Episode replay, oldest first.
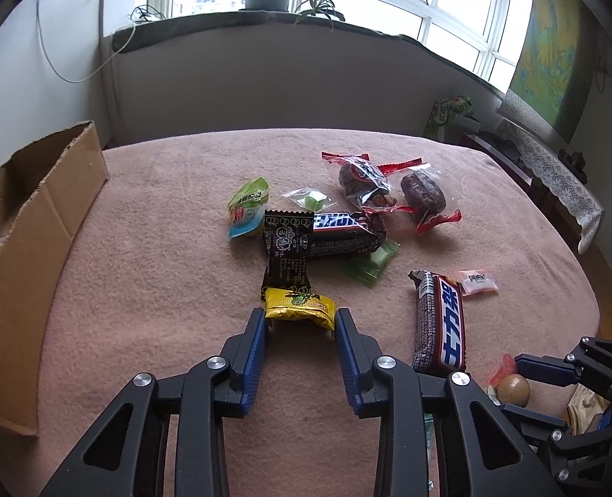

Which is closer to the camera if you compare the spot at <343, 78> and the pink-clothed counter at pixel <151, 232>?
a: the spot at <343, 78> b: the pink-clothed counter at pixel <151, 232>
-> b
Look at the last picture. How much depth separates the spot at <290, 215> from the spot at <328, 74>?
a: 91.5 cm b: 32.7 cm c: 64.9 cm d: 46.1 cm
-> d
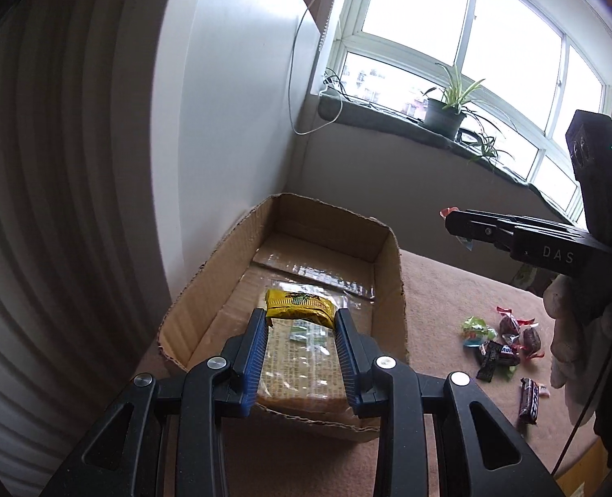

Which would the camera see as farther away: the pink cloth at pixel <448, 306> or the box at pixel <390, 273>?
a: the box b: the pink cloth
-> b
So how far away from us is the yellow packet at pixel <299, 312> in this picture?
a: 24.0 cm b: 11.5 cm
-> b
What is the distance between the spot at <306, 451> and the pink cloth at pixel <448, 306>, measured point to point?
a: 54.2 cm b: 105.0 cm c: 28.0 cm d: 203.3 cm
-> c
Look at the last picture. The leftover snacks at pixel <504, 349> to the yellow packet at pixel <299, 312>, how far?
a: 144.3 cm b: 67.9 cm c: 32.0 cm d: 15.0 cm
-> c
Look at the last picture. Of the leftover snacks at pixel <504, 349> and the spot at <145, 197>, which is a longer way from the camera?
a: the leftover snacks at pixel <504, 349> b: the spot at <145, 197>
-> a
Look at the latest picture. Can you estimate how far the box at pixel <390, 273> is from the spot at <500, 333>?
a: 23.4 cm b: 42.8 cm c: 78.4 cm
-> a
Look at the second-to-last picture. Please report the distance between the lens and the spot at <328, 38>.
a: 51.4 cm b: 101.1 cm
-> a
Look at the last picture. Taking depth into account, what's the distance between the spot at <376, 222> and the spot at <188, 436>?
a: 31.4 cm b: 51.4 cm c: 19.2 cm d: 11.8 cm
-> a
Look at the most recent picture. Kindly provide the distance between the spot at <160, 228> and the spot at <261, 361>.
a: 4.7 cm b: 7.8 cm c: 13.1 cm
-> c
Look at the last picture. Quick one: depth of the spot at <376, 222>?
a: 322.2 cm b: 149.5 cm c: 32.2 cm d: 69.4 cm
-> c
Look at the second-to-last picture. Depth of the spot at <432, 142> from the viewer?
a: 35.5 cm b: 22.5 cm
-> a
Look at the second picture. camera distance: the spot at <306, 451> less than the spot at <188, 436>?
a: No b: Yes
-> a
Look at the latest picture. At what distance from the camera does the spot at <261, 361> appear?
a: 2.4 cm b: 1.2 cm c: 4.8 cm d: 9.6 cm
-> d
